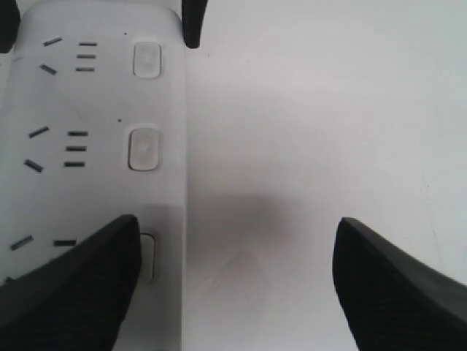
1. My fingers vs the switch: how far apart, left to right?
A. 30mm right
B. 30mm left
B. 30mm left
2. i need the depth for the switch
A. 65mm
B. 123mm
B. 123mm
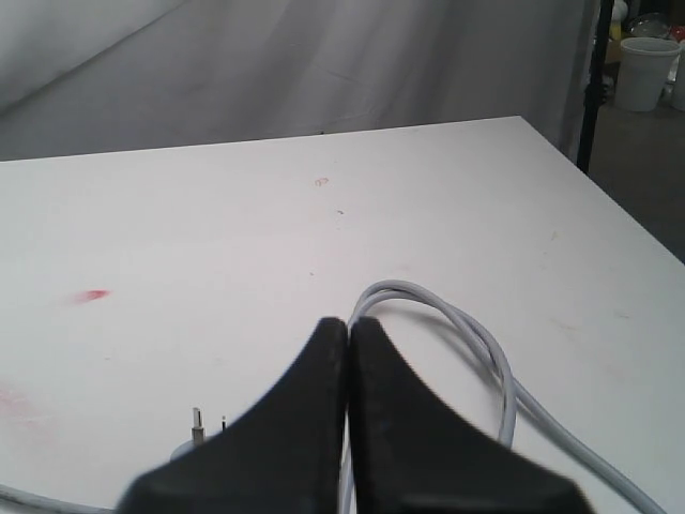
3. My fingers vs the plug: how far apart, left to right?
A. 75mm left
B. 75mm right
A. 75mm left
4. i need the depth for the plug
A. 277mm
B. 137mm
A. 277mm
